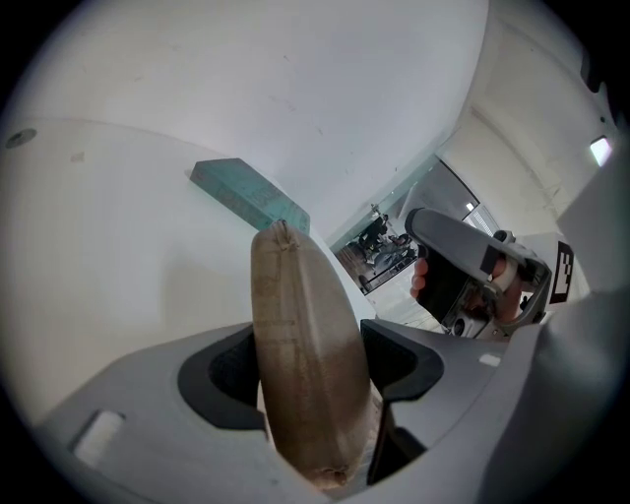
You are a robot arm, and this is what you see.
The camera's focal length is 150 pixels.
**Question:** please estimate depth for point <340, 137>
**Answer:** Approximately 0.557 m.

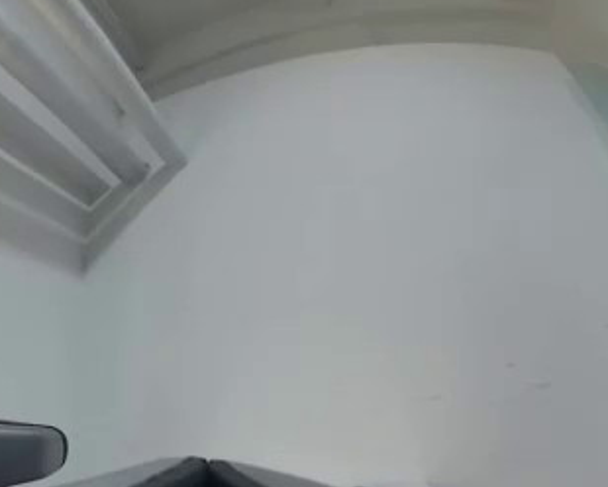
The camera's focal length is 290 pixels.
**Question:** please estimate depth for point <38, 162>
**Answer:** Approximately 0.913 m.

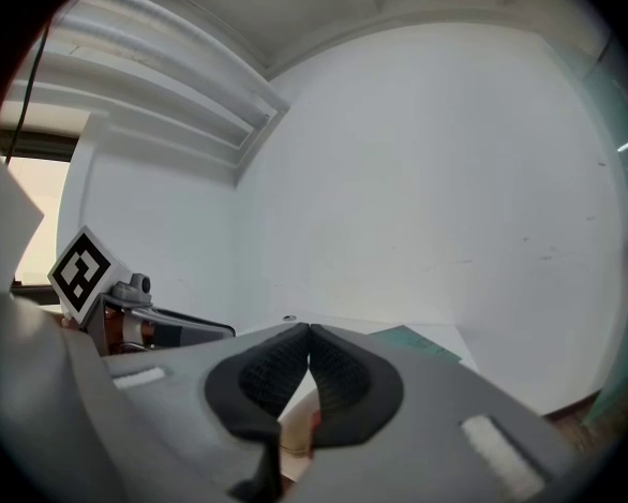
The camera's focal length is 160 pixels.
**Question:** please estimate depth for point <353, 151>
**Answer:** Approximately 0.671 m.

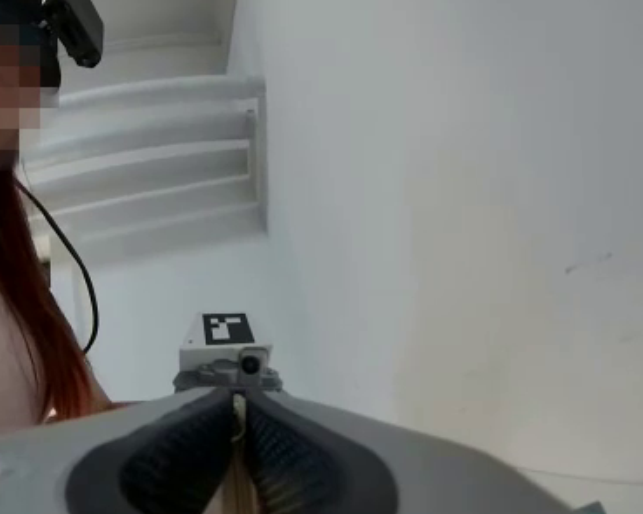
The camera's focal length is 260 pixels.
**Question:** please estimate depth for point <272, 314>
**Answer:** Approximately 1.177 m.

